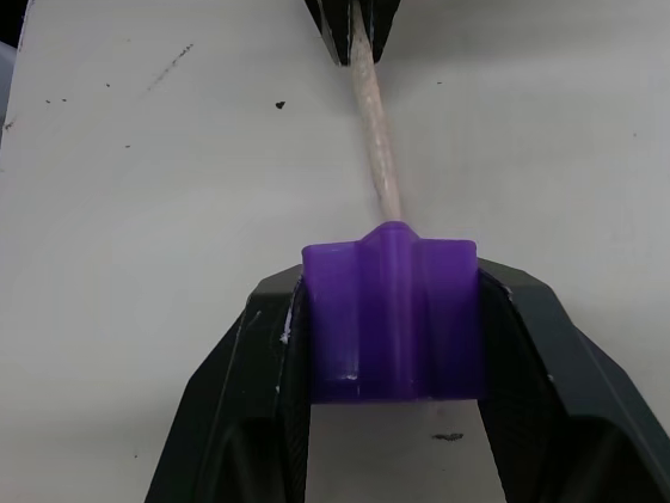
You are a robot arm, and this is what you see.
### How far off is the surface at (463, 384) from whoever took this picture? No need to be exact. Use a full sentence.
The distance between the lens and the surface at (463, 384) is 0.08m.

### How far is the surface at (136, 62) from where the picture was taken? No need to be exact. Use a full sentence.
The distance between the lens and the surface at (136, 62) is 0.13m.

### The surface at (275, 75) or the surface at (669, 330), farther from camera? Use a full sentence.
Seen from the camera, of the surface at (275, 75) and the surface at (669, 330) the further one is the surface at (275, 75).

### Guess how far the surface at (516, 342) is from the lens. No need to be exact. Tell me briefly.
The depth at the surface at (516, 342) is 0.07m.

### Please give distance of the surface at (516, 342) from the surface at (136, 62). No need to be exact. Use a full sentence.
The distance from the surface at (516, 342) to the surface at (136, 62) is 0.12m.

